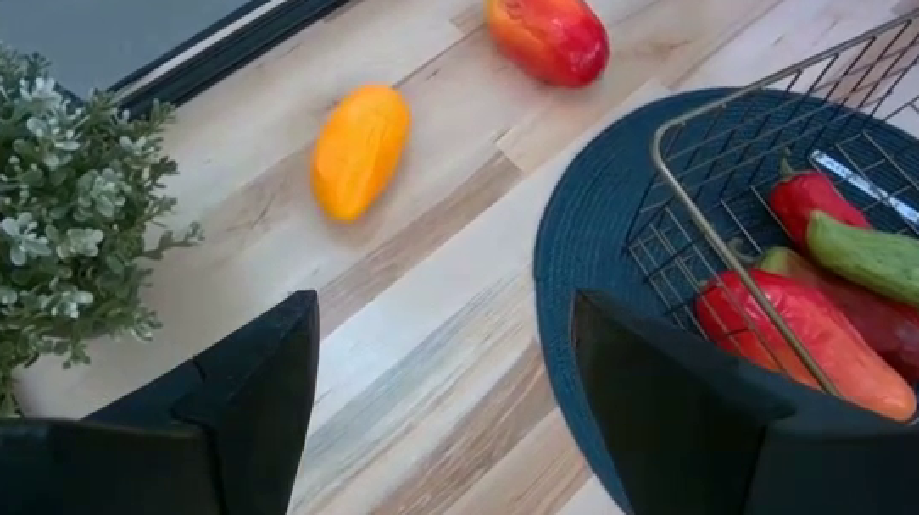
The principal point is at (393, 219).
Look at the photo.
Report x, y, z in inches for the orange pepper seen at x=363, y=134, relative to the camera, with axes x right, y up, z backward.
(-0.8, 2.3, -15.0)
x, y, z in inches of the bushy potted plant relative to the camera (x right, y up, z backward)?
(-6.2, 0.3, -8.7)
